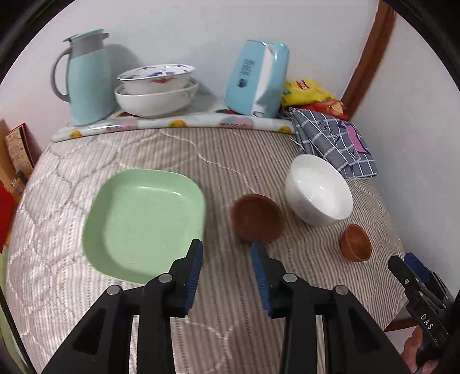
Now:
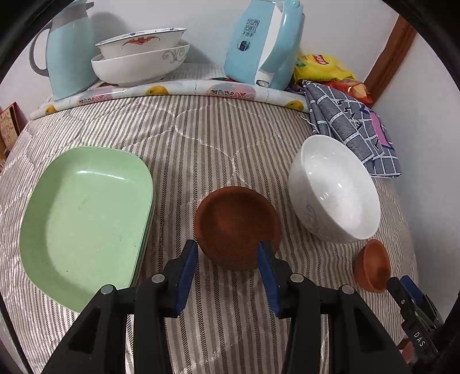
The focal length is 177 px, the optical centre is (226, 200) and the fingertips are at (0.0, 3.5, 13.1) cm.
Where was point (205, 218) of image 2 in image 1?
[234, 217]
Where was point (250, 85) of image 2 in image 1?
[249, 117]
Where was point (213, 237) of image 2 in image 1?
[239, 230]
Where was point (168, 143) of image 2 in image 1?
[197, 167]
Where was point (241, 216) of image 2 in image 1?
[257, 213]
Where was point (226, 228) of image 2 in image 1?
[247, 223]
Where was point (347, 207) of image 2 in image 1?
[329, 202]
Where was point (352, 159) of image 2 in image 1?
[330, 169]
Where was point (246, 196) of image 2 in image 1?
[259, 201]
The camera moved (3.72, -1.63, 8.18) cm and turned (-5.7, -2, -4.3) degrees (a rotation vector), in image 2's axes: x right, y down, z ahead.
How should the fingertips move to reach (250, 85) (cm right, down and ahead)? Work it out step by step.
In image 1: (249, 117)
Lens distortion: significant, but it mostly cancels in the depth
Corrected for the turn = (249, 117) rotated by (5.7, 2, 4.3) degrees = (264, 96)
Parallax in x = 264 - 250 = 14 px
Pixels from centre = 264 - 226 = 38 px
Depth = (focal length · move right - pixels from centre · move ahead) / parallax = (177 · 3.72 - 38 · 8.18) / 14 = (658.44 - 310.84) / 14 = 347.6 / 14 = 24.8 cm
Right of the camera ≈ 3.9 cm
Down from the camera ≈ -19.0 cm
From the fingertips = (right, down, depth) - fingertips = (3.9, -19.0, 24.8) - (0.0, 3.5, 13.1) = (3.9, -22.5, 11.7) cm
Would the fingertips close on that exact spot? no
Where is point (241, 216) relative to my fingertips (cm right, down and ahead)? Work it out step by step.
In image 1: (257, 213)
Lens distortion: small
Corrected for the turn = (257, 213) rotated by (5.7, 2, 4.3) degrees = (263, 198)
Parallax in x = 263 - 241 = 22 px
Pixels from centre = 263 - 226 = 37 px
Depth = (focal length · move right - pixels from centre · move ahead) / parallax = (177 · 3.72 - 37 · 8.18) / 22 = (658.44 - 302.66) / 22 = 355.78 / 22 = 16.2 cm
Right of the camera = (x - centre x) · depth / focal length = (241 - 226) · 16.2 / 177 = 1.4 cm
Down from the camera = (y - centre y) · depth / focal length = (216 - 200) · 16.2 / 177 = 1.5 cm
From the fingertips = (right, down, depth) - fingertips = (1.4, 1.5, 16.2) - (0.0, 3.5, 13.1) = (1.4, -2.0, 3.1) cm
Would the fingertips close on that exact spot? no
